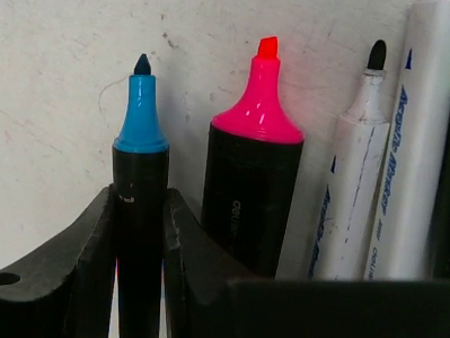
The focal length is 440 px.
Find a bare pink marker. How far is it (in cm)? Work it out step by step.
Pixel: (254, 141)
Opposite edges: (208, 144), (299, 162)
Span in pixels = √((299 - 208)² + (162 - 144)²) = 93 px
Actual span ≈ 2.6 cm
Distance = focal length × actual span / span in pixels = 440 × 2.6 / 93 = 12.3 cm
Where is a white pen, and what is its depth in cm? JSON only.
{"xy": [361, 128], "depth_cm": 11.5}
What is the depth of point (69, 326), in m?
0.062
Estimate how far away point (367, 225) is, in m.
0.124
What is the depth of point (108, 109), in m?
0.166
